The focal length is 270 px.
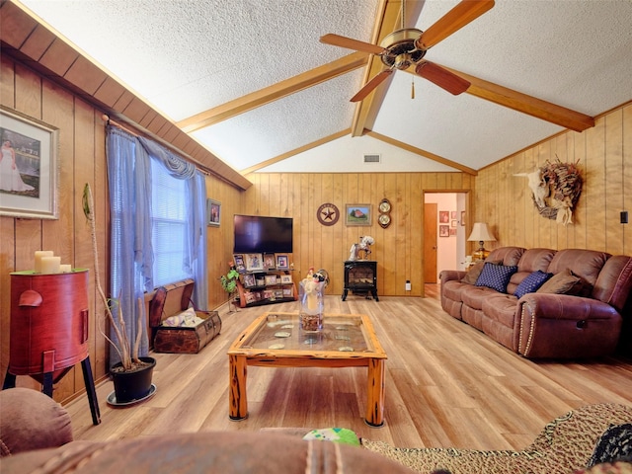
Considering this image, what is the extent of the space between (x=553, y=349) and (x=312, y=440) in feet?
10.3

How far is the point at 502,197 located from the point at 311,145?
3506mm

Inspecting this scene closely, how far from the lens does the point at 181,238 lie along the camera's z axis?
3387 mm

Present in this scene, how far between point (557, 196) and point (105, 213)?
4847mm

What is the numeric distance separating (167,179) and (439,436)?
3.39 metres

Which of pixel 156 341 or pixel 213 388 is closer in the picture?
pixel 213 388

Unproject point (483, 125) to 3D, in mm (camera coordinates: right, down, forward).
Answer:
(2389, -1585, 3854)

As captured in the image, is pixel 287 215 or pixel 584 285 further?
pixel 287 215

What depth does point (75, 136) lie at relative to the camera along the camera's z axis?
72.9 inches

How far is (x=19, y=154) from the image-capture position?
1478mm

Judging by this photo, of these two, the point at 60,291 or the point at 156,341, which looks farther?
the point at 156,341

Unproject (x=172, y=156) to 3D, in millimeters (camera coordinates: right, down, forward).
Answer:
(-1544, -865, 2902)

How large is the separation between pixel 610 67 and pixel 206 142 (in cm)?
436

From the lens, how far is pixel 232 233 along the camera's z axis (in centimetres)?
504

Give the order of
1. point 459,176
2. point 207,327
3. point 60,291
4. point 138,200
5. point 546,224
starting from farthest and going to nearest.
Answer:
point 459,176 > point 546,224 > point 207,327 > point 138,200 > point 60,291

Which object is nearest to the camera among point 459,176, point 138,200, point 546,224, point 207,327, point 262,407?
point 262,407

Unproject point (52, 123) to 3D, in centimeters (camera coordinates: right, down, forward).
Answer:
(-166, -71, 170)

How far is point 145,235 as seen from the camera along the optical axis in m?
2.37

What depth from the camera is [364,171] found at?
17.8 ft

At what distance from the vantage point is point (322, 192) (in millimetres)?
5430

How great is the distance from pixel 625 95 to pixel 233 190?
5192 mm

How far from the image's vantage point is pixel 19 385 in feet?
4.89

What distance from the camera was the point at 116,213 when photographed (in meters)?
2.11
